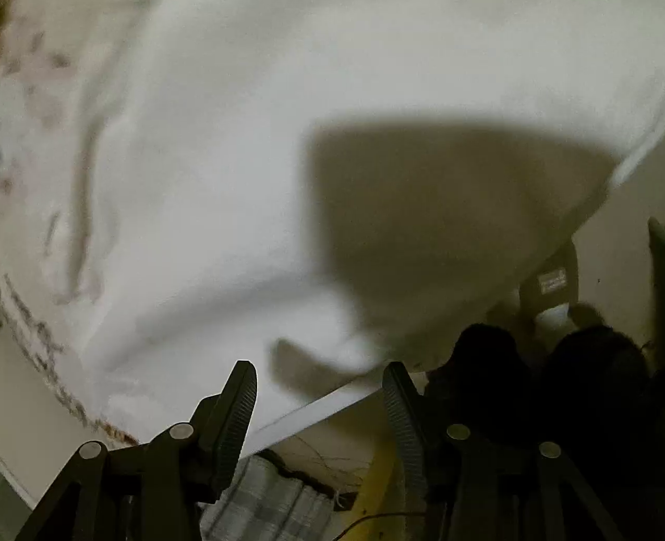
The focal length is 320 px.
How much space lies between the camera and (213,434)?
0.238 feet

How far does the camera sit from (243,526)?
90.6cm

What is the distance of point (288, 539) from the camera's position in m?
0.913

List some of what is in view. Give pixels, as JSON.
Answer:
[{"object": "pants", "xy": [321, 114]}]

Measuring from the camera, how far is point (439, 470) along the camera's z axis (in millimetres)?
64

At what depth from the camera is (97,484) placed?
4.7cm

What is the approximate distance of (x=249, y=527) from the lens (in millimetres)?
909

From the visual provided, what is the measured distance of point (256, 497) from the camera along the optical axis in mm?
1014

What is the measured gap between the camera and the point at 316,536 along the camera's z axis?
3.121 feet
